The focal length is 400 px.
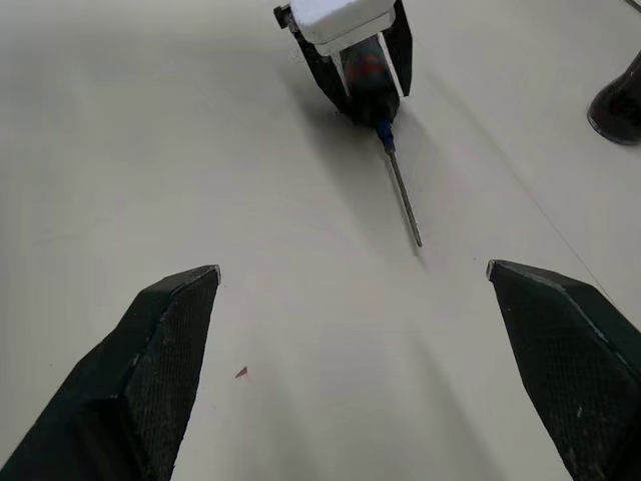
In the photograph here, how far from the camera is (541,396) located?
0.08 metres

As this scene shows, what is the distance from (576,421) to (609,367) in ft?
0.05

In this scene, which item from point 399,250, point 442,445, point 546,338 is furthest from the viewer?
point 399,250

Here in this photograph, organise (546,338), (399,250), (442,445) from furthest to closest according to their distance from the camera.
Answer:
(399,250) > (442,445) > (546,338)

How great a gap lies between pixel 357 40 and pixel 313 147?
0.09 m

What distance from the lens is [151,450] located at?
6.3cm

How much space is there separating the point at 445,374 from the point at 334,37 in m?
0.18

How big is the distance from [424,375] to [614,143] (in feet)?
0.98

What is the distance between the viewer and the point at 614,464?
0.06 m

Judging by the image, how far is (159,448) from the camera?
0.07 meters

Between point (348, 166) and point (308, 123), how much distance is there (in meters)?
0.05

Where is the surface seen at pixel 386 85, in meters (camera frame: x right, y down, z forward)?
(0.050, -0.108, 0.276)

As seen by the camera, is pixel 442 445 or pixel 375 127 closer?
pixel 442 445

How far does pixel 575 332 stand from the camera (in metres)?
0.07

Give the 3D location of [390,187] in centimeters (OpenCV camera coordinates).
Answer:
(5.1, -3.6, 26.9)

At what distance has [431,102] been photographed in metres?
0.33

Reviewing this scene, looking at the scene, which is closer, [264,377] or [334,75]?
[264,377]

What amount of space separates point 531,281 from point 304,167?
0.20 metres

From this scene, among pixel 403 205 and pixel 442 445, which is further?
pixel 403 205

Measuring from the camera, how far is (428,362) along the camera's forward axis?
0.21m

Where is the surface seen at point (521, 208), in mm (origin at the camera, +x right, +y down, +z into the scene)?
(149, -23, 286)

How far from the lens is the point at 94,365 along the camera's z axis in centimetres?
6.0

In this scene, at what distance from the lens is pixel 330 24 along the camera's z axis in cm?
17.7
